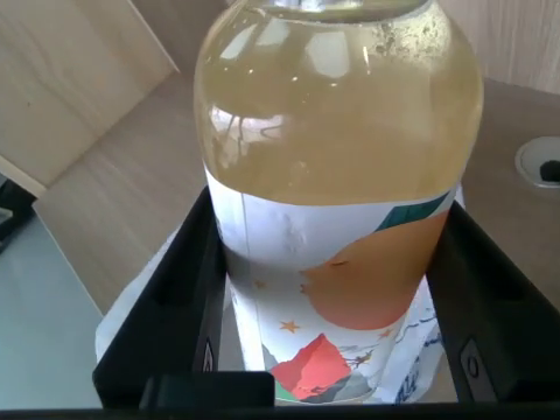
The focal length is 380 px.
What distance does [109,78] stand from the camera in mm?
602

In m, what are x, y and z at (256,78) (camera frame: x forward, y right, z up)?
(0.074, -0.005, 0.026)

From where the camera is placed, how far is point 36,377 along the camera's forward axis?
1.34 m

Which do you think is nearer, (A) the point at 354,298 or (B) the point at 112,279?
(A) the point at 354,298

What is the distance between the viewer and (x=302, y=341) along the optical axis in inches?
4.34

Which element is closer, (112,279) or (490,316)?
(490,316)

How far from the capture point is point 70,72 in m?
0.56

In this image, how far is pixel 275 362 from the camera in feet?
0.40

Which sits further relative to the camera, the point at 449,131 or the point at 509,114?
the point at 509,114

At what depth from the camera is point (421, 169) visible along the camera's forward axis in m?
0.08

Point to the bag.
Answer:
(123,313)

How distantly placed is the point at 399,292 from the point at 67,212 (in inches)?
22.32

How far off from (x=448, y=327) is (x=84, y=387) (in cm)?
146.1

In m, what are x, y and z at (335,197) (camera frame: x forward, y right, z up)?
(0.075, 0.011, 0.002)

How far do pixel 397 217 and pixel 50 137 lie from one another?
647mm

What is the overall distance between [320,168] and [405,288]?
0.05 m

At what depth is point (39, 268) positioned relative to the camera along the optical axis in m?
1.67

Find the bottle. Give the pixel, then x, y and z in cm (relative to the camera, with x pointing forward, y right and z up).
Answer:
(341, 186), at (7.5, 1.2, 0.5)

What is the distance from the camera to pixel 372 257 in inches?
3.39
